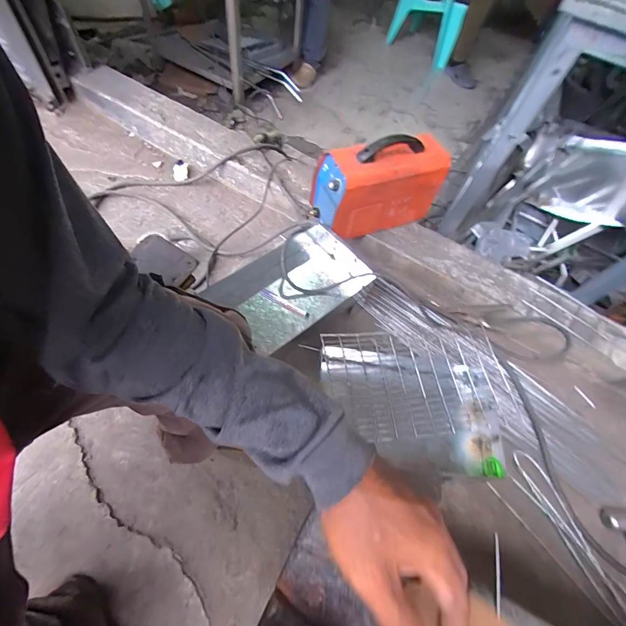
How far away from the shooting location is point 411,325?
927mm

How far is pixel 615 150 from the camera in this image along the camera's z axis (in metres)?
1.100

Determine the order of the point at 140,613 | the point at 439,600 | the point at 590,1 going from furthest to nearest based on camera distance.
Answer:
the point at 590,1
the point at 140,613
the point at 439,600

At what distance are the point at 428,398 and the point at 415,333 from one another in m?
0.311

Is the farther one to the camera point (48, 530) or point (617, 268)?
point (617, 268)

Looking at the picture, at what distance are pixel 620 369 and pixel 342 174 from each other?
2.801ft

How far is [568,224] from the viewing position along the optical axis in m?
1.279

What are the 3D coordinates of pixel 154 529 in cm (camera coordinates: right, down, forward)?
(-31.8, 43.6, 64.1)

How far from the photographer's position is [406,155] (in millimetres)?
789

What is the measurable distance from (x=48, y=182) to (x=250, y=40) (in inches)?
92.62

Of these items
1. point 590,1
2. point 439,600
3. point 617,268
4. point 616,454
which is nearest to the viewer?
point 439,600

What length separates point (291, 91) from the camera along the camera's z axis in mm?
1698

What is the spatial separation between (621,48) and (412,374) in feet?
2.743

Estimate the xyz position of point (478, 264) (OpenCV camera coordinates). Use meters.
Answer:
(0.472, -0.139, 0.911)

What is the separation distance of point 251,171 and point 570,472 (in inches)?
46.87

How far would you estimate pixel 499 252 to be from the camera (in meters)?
1.165

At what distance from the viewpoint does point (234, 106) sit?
1681 millimetres

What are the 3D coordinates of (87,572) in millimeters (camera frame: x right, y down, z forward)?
(-422, 486, 596)

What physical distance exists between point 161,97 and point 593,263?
183.4 cm

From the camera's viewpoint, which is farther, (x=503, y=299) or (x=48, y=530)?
(x=503, y=299)

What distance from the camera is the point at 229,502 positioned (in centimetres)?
66.9

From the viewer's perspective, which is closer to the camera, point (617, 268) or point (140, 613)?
point (140, 613)

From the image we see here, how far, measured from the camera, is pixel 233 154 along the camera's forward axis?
102.1 centimetres
